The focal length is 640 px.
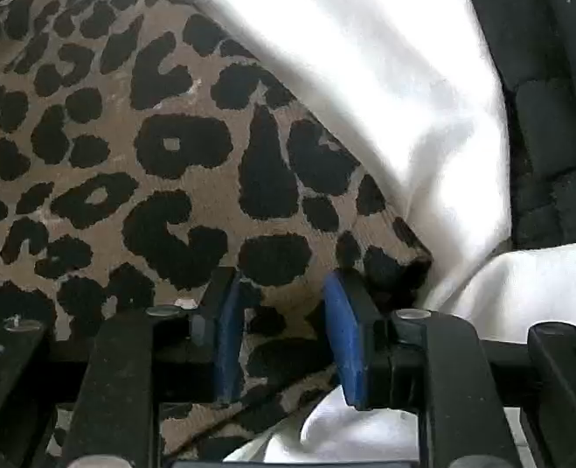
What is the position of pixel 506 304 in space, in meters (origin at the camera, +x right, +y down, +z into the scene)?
(0.052, 0.018, 0.149)

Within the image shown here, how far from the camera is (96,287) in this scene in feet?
0.608

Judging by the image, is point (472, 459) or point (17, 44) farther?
point (17, 44)

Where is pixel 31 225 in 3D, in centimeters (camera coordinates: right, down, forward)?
(-8.4, -0.1, 20.2)

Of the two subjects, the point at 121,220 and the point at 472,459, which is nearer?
the point at 472,459

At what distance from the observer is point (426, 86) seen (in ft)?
0.554

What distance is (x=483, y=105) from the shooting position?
161 millimetres

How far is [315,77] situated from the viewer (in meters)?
0.184

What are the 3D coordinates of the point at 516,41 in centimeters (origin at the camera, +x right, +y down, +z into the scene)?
(6.0, -4.9, 15.9)

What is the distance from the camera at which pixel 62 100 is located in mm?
217

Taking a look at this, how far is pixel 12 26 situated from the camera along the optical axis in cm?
25.5

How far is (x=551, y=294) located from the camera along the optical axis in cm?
14.5

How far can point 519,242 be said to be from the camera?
6.02 inches

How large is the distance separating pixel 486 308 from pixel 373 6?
97 millimetres

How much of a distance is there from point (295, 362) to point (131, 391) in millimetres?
90

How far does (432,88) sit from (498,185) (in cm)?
3.3

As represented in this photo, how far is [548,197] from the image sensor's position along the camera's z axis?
5.97 inches

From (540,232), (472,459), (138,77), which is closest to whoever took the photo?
(472,459)

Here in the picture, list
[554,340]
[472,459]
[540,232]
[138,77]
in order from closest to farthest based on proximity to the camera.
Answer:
[472,459] < [554,340] < [540,232] < [138,77]

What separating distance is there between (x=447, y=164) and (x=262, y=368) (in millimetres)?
69

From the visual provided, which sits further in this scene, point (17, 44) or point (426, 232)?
point (17, 44)

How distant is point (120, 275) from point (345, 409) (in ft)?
0.248
